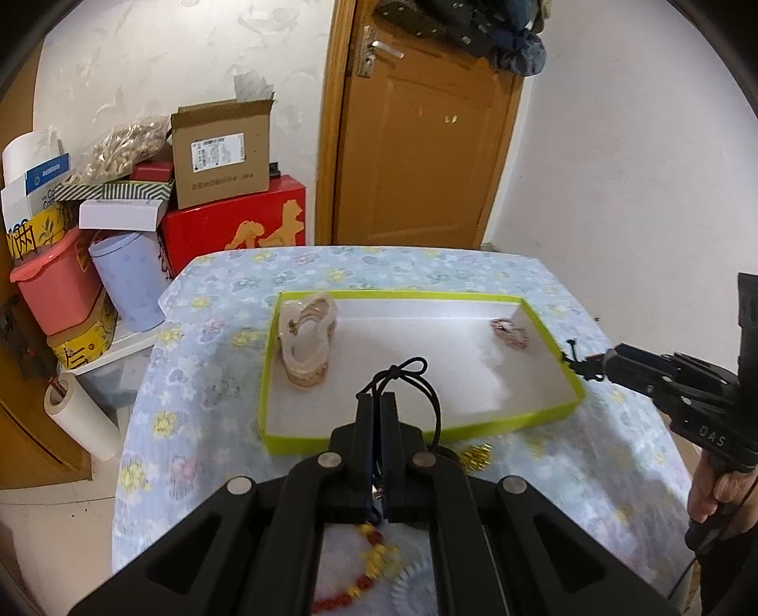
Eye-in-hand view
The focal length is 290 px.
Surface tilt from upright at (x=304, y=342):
85 deg
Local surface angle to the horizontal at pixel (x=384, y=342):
0 deg
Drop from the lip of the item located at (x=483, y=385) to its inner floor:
2.9 centimeters
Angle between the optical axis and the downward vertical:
51 deg
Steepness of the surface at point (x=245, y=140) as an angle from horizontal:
90 deg
